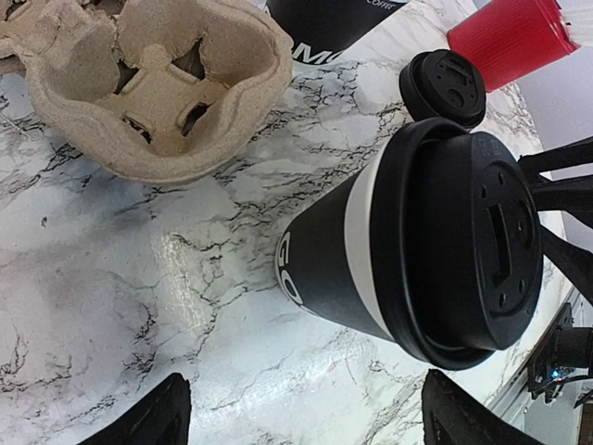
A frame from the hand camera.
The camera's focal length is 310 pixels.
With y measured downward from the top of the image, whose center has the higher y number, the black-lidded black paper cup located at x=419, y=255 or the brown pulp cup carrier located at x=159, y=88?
The black-lidded black paper cup
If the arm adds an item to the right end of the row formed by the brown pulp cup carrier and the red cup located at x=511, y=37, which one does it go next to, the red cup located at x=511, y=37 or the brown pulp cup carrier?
The red cup
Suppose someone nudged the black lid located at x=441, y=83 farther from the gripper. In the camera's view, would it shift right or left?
Right
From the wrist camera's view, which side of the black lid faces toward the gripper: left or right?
Left
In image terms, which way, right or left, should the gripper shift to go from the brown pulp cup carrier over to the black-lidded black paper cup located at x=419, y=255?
Right
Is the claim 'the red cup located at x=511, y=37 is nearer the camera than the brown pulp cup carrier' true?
No
